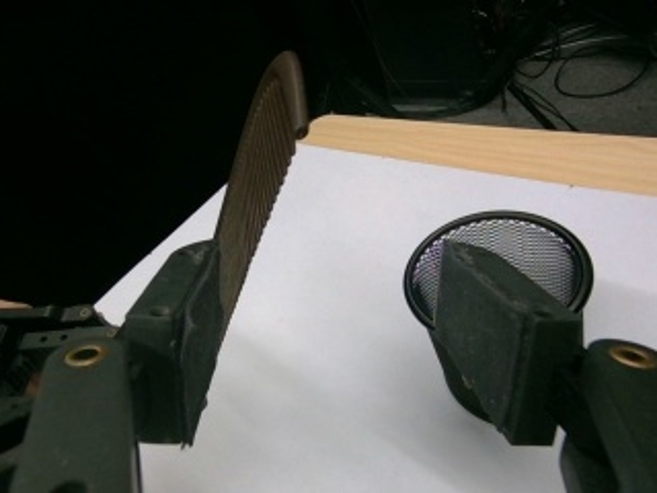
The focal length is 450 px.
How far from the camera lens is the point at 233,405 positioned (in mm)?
356

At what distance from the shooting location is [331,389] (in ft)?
1.103

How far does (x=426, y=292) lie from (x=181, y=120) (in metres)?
1.204

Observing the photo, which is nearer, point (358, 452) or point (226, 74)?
point (358, 452)

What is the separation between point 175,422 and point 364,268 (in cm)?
34.5

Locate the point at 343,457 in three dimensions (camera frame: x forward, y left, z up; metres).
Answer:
(0.298, -0.010, -0.140)

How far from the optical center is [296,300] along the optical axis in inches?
16.25

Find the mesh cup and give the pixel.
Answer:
(514, 257)

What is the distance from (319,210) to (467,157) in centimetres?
17.1

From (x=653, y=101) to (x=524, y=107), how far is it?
0.346m

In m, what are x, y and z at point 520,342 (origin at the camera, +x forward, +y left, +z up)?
(0.072, -0.030, -0.015)

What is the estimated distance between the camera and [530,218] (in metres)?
0.254

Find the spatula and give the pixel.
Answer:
(257, 179)

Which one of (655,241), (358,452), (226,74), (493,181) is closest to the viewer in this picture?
(358,452)

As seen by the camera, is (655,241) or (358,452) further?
(655,241)

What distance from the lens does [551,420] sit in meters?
0.074

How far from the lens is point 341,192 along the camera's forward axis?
1.658ft

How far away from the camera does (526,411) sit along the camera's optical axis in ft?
0.242

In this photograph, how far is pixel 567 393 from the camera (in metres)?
0.069
